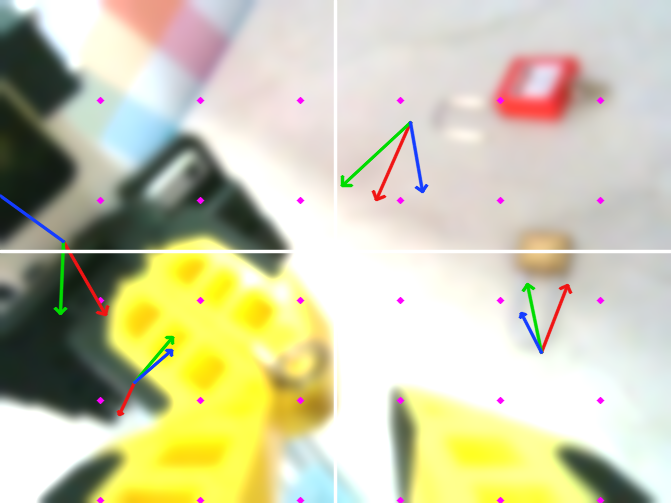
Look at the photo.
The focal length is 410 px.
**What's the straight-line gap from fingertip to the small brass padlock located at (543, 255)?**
218 millimetres

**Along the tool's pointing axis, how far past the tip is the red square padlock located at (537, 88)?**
247 millimetres

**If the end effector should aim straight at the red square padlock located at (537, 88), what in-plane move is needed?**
right by 145 millimetres / up by 49 millimetres

